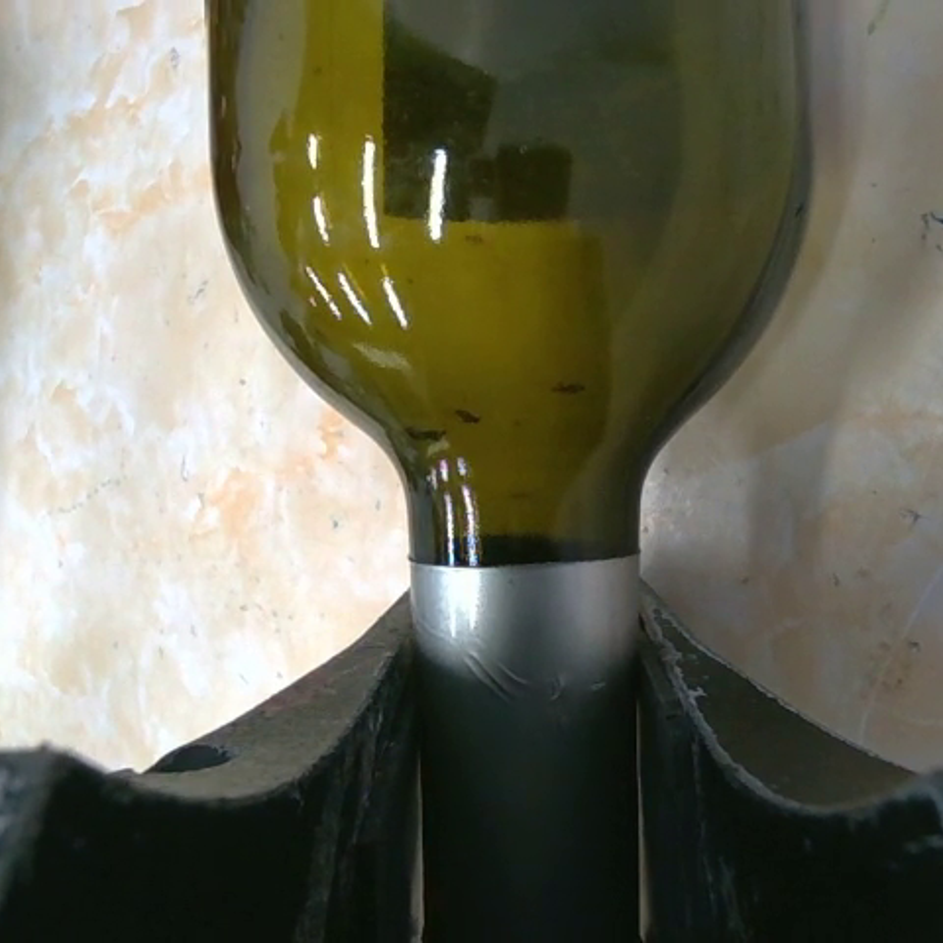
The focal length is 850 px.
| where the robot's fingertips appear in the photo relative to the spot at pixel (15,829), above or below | above |
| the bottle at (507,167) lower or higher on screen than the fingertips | higher |
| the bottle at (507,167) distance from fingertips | 79 mm |
